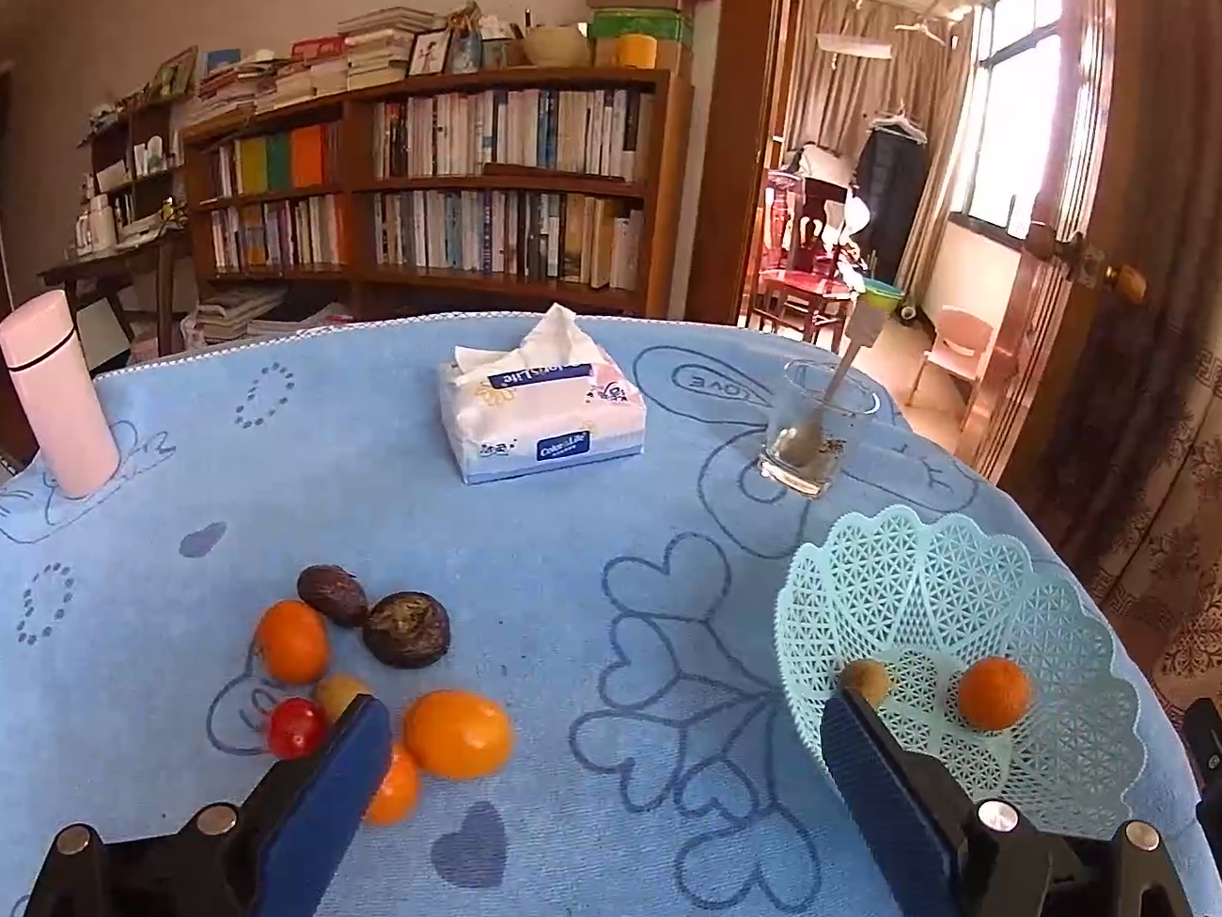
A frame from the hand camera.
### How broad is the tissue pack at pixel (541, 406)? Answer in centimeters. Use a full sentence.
The tissue pack at pixel (541, 406) has a width of 12.6 cm.

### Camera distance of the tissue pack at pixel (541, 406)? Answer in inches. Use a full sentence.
The tissue pack at pixel (541, 406) lies at roughly 14.0 in from the camera.

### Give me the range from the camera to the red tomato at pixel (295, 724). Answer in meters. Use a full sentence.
The distance from the camera to the red tomato at pixel (295, 724) is 0.206 m.

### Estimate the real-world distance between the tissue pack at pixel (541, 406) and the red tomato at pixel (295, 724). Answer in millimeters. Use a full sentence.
A straight line from the tissue pack at pixel (541, 406) to the red tomato at pixel (295, 724) would be 236 mm long.

